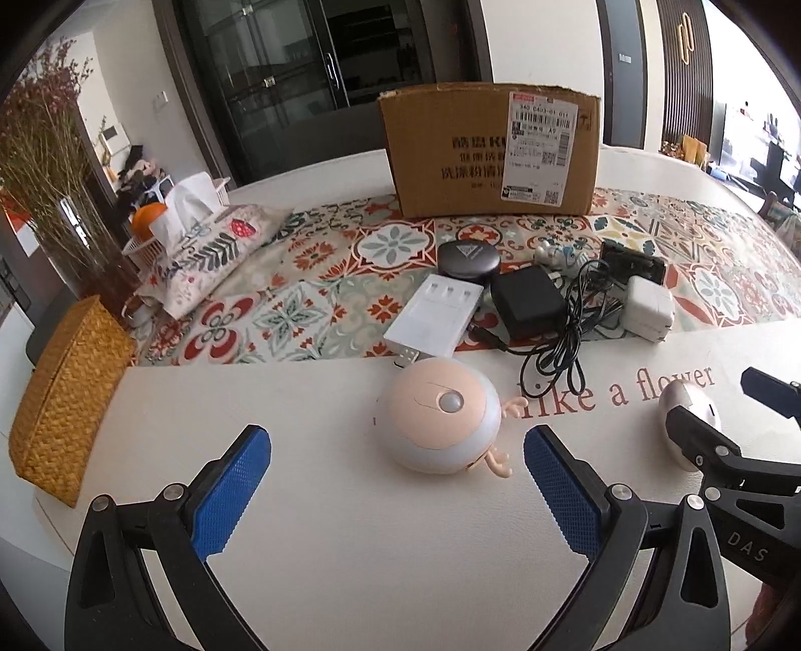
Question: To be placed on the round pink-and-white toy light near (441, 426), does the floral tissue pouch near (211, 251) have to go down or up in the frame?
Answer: Down.

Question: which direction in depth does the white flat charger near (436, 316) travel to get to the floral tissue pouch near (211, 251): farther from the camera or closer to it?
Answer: Farther.

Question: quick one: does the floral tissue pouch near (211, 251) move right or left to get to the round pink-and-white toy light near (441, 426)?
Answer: Right.

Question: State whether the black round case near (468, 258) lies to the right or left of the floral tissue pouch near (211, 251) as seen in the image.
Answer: Right.

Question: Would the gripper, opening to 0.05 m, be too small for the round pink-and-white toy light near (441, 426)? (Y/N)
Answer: Y.

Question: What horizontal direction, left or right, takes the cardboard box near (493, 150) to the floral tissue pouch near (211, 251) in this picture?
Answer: Left.

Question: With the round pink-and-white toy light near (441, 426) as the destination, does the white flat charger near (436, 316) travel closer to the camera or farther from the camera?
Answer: Closer.

